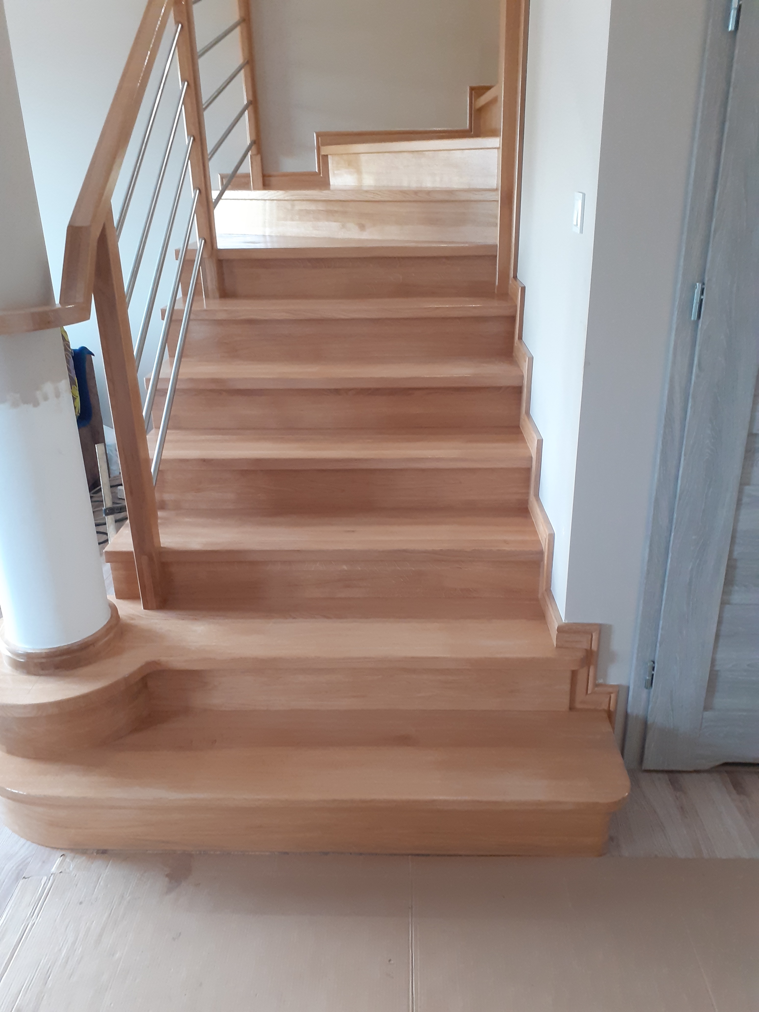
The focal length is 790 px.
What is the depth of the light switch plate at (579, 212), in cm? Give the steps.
Endpoints: (579, 192), (576, 233)
Real size ~ 9.3 cm
Apparent size = sqrt((579 - 576)**2 + (233 - 192)**2) = 41 px
Depth = focal length * real size / apparent size = 790 * 9.3 / 41 = 179.2 cm
